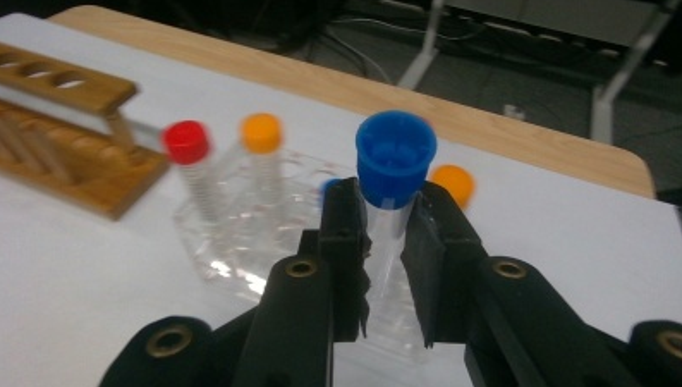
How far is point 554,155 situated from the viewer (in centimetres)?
39.1

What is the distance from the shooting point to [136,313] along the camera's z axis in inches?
9.62

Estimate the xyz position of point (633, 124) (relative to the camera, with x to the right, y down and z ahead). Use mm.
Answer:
(1136, -268, 1421)

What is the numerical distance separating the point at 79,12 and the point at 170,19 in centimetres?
103.8

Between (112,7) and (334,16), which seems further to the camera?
(334,16)

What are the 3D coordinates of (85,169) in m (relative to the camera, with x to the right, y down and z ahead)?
(-0.209, -0.020, 0.306)

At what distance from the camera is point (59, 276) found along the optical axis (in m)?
0.260

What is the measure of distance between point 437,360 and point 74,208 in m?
0.294

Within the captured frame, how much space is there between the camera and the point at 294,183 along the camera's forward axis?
23.2 cm

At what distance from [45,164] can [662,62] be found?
89.02 inches

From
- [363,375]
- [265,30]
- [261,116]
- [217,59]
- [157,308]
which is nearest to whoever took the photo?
[261,116]

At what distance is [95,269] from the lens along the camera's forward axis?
264mm

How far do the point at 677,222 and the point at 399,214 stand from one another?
1.158ft

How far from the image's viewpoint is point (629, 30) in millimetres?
1307

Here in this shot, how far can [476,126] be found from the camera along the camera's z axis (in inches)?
16.53

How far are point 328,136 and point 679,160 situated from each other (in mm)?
1518

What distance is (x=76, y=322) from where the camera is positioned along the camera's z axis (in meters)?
0.239

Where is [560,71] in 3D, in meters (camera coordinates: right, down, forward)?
(0.999, -0.555, 1.666)

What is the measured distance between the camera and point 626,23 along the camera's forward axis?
1298 mm

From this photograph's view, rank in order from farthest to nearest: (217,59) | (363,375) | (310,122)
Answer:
(217,59) > (310,122) > (363,375)

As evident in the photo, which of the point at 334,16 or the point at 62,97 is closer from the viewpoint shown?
the point at 62,97

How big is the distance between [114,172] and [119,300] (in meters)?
0.109

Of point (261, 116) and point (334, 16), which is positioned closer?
point (261, 116)
